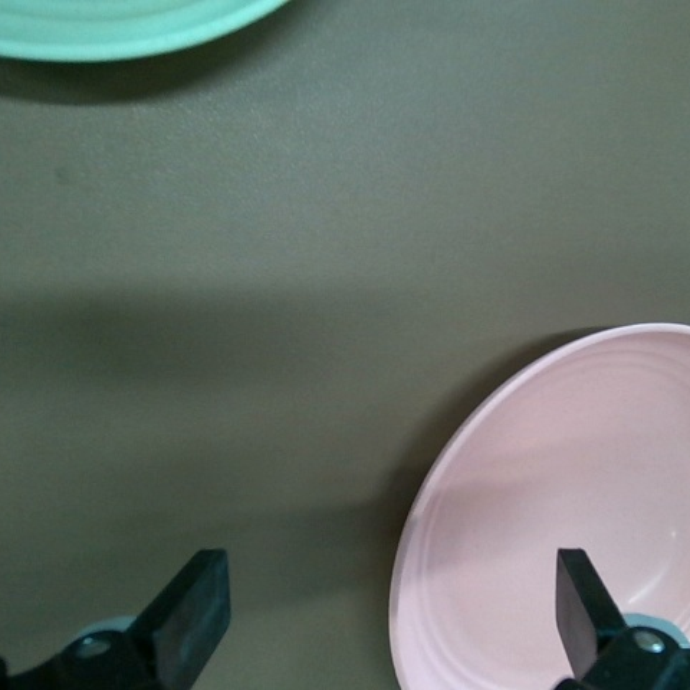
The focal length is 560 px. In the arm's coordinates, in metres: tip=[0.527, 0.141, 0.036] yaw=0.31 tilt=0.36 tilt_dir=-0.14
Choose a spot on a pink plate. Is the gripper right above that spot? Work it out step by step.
Pink plate: pixel (626, 503)
Where the gripper would land: (361, 493)
Offset right in the picture ≈ 0.117 m
Offset up in the picture ≈ -0.027 m
Picture right, in the arm's axes = (cos(yaw), sin(yaw)) = (cos(0.31), sin(0.31)) = (0.952, 0.305)
Picture up, in the arm's axes = (-sin(yaw), cos(yaw)) = (-0.305, 0.952)
Move = offset right * picture right + offset up * picture up = 0.117 * (0.952, 0.305) + (-0.027) * (-0.305, 0.952) = (0.120, 0.010) m
New position = tip + move = (0.527, 0.141) + (0.120, 0.010) = (0.647, 0.151) m
Distance to move = sqrt(0.120^2 + 0.010^2) = 0.120 m
Lined up (within 0.02 m)? 0.120 >= 0.02, so no
